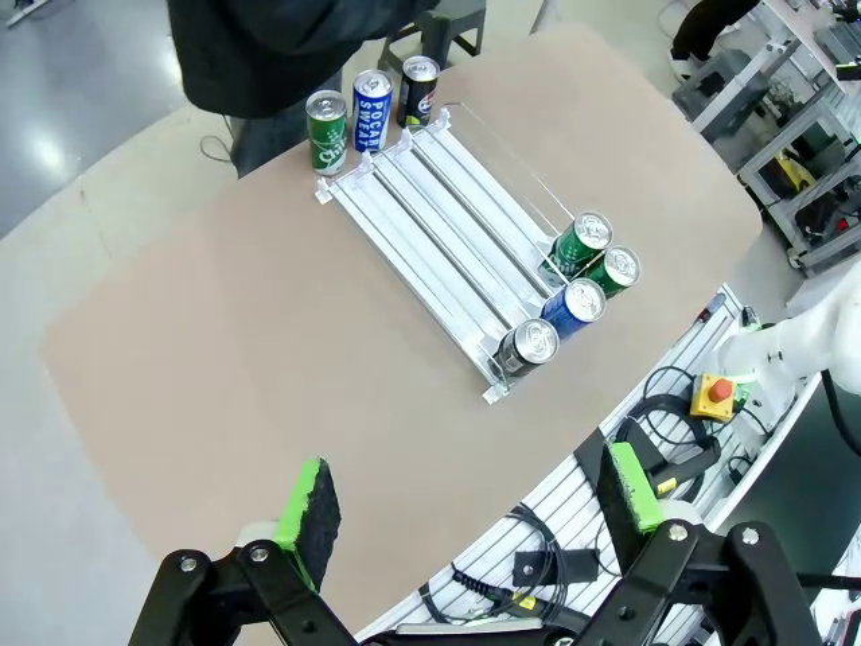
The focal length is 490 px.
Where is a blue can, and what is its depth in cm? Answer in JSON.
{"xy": [579, 306], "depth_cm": 53.2}
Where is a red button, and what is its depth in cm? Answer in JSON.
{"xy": [721, 390], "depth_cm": 75.0}
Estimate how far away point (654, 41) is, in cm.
230.6
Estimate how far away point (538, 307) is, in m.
0.671
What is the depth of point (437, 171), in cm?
70.2
